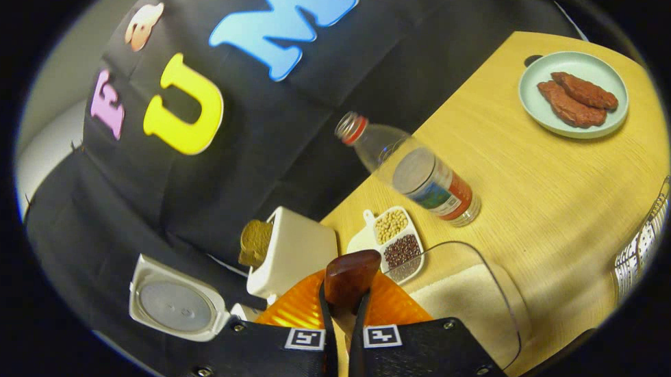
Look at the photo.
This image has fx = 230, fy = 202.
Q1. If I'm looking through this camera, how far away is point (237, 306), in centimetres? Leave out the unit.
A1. 38.2

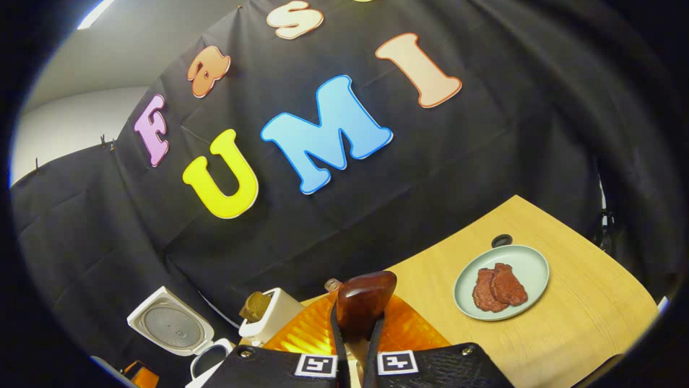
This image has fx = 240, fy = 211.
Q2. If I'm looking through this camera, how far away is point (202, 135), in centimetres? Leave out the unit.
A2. 75.6

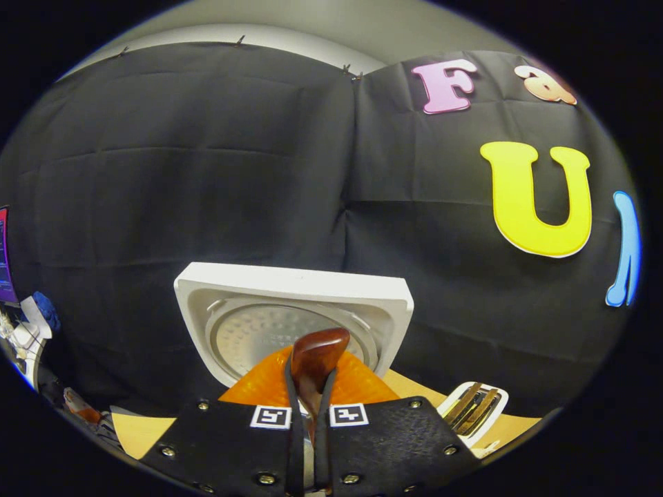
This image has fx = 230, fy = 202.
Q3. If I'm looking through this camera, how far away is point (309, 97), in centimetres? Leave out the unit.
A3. 60.8

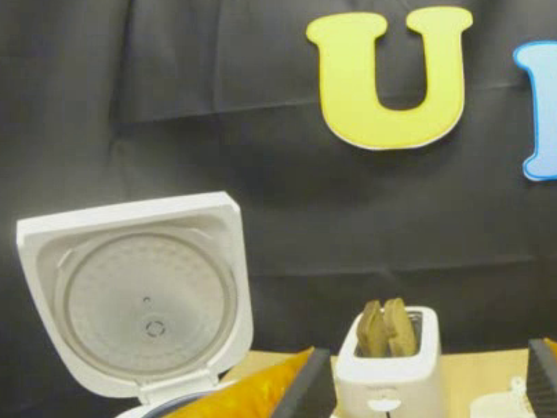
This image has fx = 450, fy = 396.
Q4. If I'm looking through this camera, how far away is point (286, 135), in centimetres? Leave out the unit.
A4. 93.8

